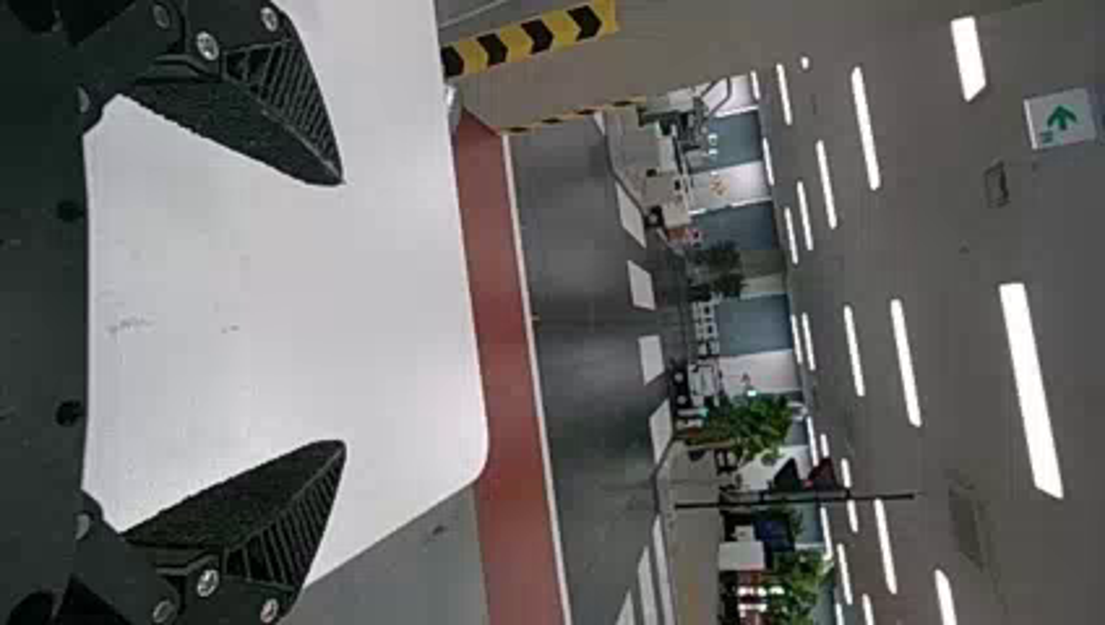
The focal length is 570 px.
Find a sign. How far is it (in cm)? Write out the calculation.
Position in the image: (1061, 113)
Edge pixels: (1056, 95), (1066, 144)
Size in pixels = √((1066 − 1056)² + (144 − 95)²) = 50 px
Real size ≈ 21.5 cm
Depth = focal length × real size / size in pixels = 570 × 21.5 / 50 = 245.1 cm
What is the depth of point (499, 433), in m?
2.622
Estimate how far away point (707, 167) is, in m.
9.639
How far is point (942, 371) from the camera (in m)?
4.725
